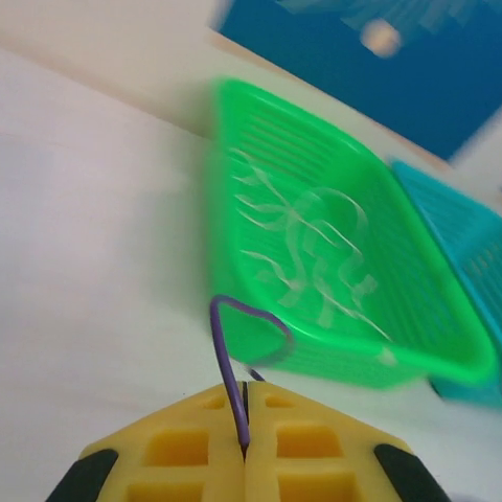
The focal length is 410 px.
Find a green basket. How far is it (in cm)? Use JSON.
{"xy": [319, 241], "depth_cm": 51.3}
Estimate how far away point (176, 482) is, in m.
0.060
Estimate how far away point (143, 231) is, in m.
0.380
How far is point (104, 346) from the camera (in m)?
0.284
